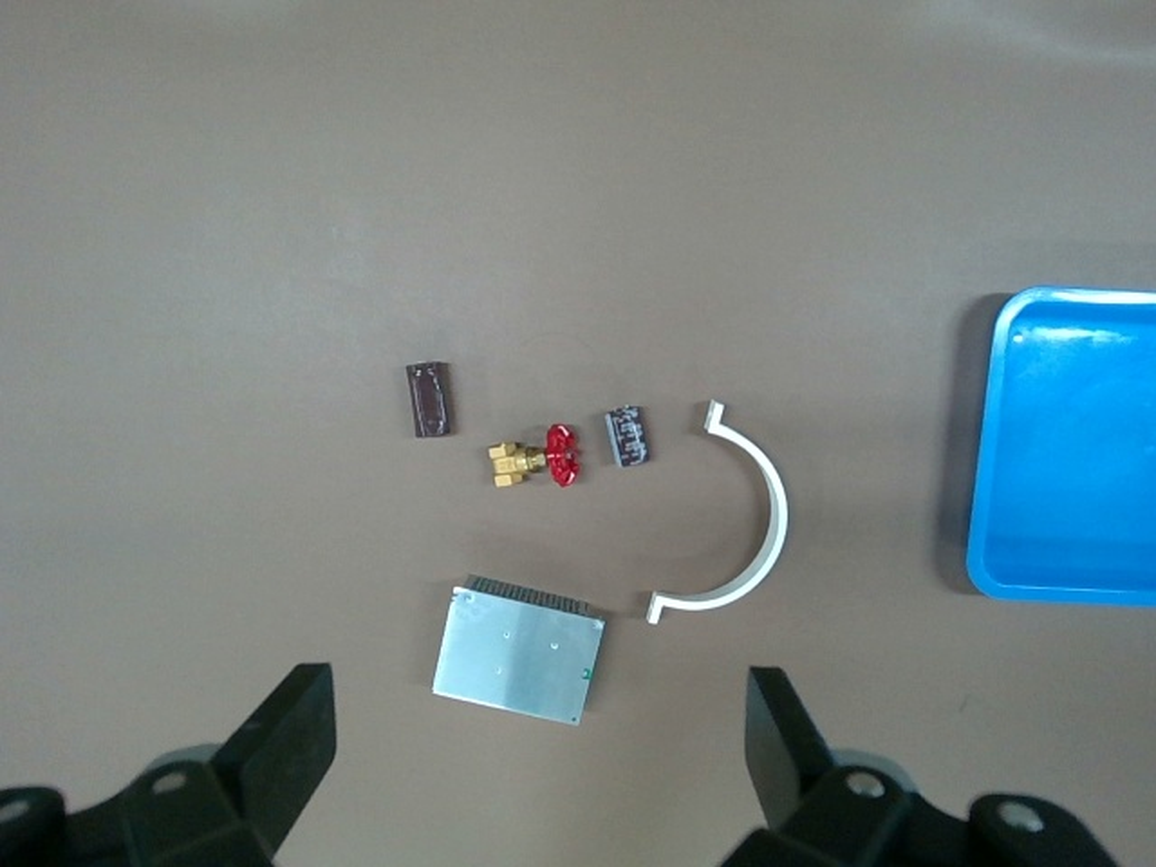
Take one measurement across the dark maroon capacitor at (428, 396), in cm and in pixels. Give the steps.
True size ≈ 6.1 cm
Endpoints: (426, 362), (432, 436)
Size in the image = √((432 − 426)² + (436 − 362)²) = 74 px
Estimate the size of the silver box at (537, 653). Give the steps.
True size ≈ 12.8 cm
Endpoints: (446, 632), (593, 666)
Size in the image = √((593 − 446)² + (666 − 632)²) = 151 px
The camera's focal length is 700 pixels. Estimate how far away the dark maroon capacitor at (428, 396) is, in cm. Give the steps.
Distance from the camera = focal length × true size / size in the image = 700 × 6.1 / 74 = 57.7 cm
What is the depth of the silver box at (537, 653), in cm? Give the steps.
Distance from the camera = focal length × true size / size in the image = 700 × 12.8 / 151 = 59.3 cm
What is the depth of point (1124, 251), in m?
0.589
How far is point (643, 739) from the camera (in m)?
0.639
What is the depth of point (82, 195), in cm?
58.3
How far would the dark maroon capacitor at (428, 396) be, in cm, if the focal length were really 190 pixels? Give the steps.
Distance from the camera = focal length × true size / size in the image = 190 × 6.1 / 74 = 15.7 cm
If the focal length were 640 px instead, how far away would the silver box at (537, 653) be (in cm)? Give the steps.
Distance from the camera = focal length × true size / size in the image = 640 × 12.8 / 151 = 54.3 cm
